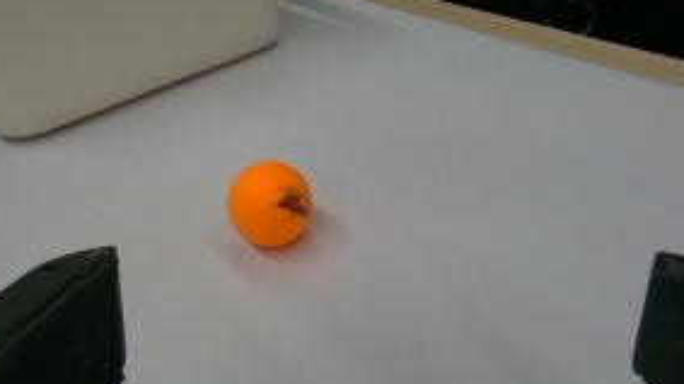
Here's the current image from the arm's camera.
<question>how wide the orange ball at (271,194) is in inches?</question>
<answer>Roughly 1.5 inches</answer>
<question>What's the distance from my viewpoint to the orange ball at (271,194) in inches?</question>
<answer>Roughly 9.1 inches</answer>
